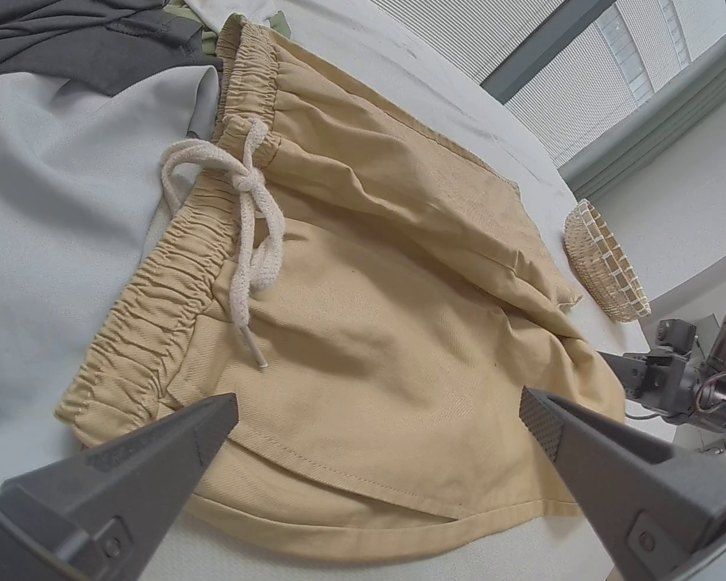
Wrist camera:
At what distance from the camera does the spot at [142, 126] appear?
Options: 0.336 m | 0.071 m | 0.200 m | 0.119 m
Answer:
0.119 m
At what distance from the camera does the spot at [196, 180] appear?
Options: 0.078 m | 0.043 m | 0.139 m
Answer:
0.139 m
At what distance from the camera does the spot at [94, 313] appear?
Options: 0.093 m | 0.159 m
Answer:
0.093 m
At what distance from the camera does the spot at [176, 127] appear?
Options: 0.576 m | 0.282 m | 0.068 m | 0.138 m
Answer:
0.138 m
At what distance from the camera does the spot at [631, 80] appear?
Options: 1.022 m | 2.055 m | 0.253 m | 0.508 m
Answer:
1.022 m
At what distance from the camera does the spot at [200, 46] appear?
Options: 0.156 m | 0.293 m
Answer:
0.156 m
